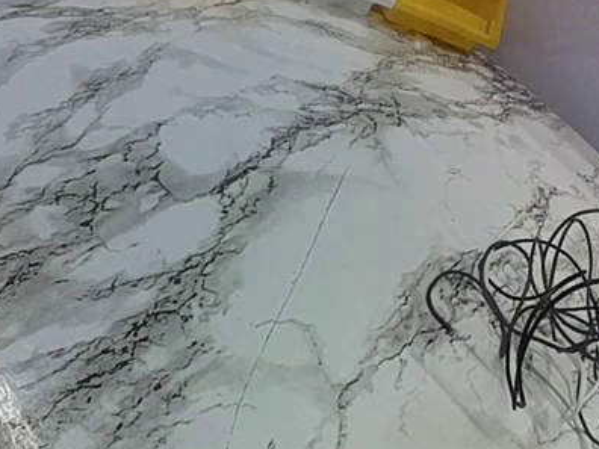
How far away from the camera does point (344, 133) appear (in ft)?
0.983

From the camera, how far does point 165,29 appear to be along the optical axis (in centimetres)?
31.6

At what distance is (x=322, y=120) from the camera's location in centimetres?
30.2

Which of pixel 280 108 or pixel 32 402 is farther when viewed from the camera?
pixel 280 108

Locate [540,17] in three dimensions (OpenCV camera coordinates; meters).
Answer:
(0.272, -0.241, 0.508)

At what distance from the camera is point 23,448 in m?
0.129

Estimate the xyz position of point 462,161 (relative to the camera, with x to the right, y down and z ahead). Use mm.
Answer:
(109, -44, 331)

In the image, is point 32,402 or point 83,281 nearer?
point 32,402

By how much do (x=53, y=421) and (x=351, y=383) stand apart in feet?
0.356

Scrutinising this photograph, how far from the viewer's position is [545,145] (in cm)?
41.0

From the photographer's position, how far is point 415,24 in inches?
18.10

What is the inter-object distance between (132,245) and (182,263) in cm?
2.1

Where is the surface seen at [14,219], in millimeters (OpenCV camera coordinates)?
(-113, -3, 182)

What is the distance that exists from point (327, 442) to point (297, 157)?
15.0 cm

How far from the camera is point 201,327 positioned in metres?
0.181

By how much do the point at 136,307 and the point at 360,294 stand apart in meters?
0.095

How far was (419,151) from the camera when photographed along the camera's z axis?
12.51 inches

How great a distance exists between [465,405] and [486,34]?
0.391m

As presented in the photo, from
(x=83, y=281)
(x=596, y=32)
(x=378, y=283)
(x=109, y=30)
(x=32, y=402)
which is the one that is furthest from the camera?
(x=596, y=32)

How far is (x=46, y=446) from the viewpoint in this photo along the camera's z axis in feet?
0.436

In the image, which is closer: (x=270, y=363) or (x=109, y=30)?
(x=270, y=363)

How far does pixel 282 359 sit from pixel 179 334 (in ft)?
0.128

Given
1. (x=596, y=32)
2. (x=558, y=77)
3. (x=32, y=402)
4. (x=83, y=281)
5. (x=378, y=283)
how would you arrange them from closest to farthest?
(x=32, y=402) < (x=83, y=281) < (x=378, y=283) < (x=596, y=32) < (x=558, y=77)
